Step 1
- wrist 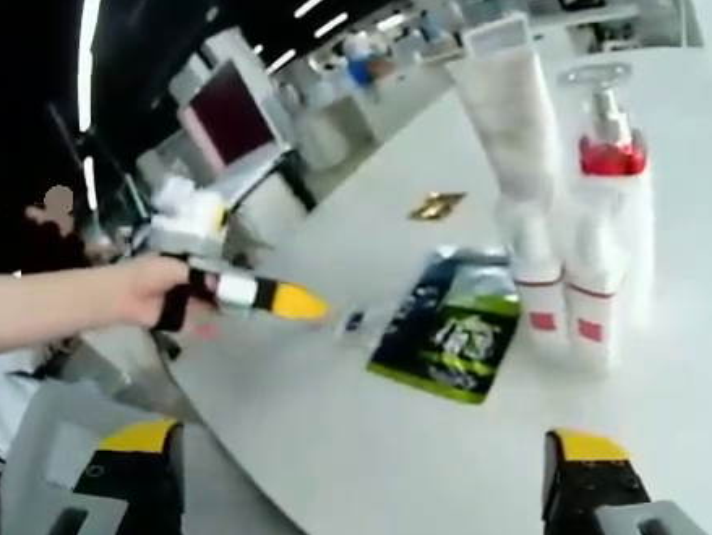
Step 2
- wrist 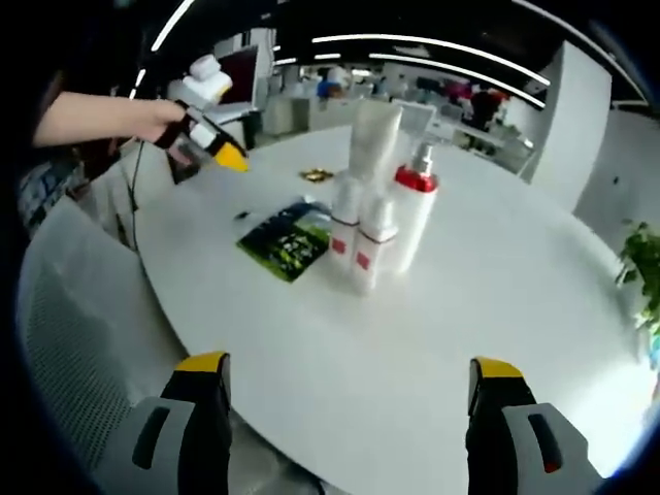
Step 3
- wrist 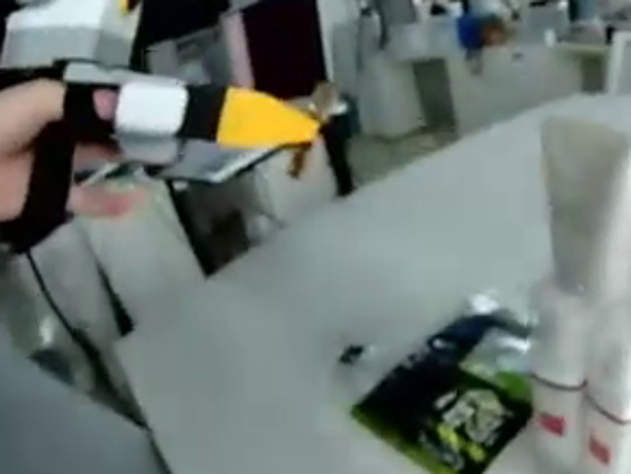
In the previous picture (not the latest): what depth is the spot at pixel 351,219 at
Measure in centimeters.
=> Roughly 18.7 cm
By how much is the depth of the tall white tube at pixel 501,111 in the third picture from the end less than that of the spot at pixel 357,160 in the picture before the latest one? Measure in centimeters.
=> 4.5 cm
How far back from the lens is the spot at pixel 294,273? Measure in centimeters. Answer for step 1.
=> Roughly 51.6 cm
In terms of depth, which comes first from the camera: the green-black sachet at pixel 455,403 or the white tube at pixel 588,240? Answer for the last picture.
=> The white tube
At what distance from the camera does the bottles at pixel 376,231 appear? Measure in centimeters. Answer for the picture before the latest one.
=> Roughly 17.3 cm
